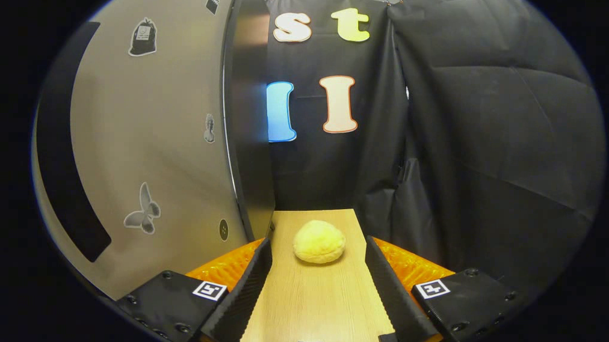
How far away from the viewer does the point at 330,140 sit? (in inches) 29.9 in
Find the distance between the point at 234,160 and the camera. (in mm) 312 mm
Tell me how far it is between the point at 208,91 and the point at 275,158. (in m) 0.548 m
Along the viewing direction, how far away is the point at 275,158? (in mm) 773 mm
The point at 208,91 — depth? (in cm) 23.0 cm
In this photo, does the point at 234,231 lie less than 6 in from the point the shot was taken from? no
